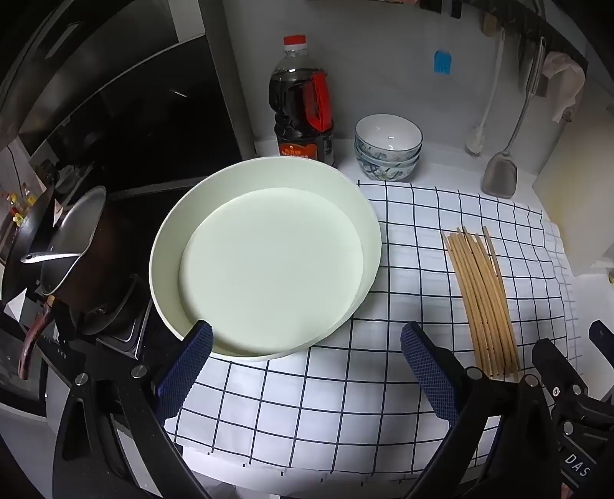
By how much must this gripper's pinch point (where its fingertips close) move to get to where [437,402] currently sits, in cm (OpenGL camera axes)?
(4.8, -1.9, 6.6)

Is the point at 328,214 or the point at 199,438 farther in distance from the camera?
the point at 328,214

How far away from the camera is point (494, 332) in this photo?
24.3 centimetres

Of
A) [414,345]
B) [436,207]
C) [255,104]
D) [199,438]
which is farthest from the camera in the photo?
[255,104]

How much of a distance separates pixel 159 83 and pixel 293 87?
0.765 ft

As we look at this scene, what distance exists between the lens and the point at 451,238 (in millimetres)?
328

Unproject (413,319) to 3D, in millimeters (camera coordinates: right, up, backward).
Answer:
(136, -80, -274)

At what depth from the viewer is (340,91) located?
0.348 m

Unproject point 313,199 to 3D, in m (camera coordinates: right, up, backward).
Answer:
(0.010, 0.088, -0.357)

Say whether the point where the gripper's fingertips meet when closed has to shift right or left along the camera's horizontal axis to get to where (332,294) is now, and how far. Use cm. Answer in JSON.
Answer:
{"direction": "right", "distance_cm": 3.0}

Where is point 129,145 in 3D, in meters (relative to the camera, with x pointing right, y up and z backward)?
(-0.387, 0.243, -0.363)

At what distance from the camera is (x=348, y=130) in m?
0.415

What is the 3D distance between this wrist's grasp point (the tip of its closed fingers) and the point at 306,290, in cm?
15.2

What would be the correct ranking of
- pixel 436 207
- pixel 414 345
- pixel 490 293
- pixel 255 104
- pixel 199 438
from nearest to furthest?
pixel 414 345 → pixel 199 438 → pixel 490 293 → pixel 436 207 → pixel 255 104

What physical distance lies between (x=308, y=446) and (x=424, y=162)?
1.772 feet

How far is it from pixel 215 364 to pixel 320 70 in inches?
16.53

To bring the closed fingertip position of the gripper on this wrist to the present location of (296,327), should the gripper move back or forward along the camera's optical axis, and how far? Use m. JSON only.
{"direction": "forward", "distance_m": 0.128}

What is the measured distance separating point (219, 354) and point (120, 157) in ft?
1.727

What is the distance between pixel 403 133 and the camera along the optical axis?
34.7cm

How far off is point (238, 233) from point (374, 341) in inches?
9.39

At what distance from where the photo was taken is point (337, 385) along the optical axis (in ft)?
0.784

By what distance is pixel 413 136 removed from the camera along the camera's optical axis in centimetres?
33.0

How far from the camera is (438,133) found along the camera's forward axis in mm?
381

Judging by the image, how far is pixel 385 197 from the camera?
365mm

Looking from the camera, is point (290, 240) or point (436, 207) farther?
point (436, 207)

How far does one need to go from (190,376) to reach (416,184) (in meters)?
0.421

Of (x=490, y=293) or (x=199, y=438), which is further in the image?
(x=490, y=293)
